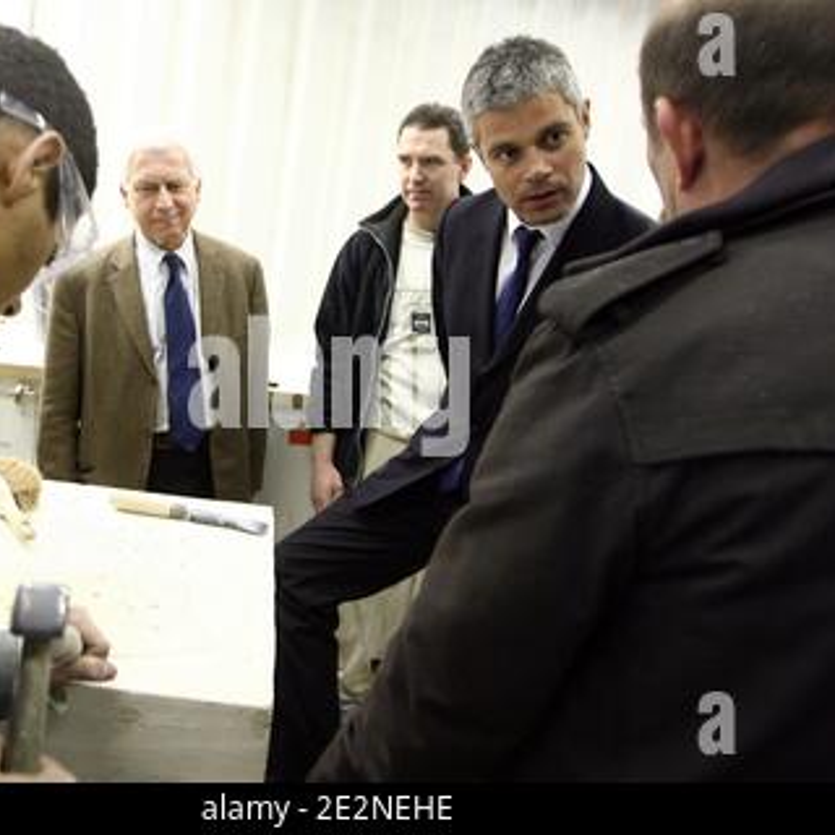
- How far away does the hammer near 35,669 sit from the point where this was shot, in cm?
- 141.4 centimeters from the camera.
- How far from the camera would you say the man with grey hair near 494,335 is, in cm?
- 235.5 centimeters or so.
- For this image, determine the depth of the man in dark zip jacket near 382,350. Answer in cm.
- Roughly 289.3 centimeters.
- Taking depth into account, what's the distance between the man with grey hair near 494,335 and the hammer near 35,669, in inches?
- They're about 46.2 inches apart.
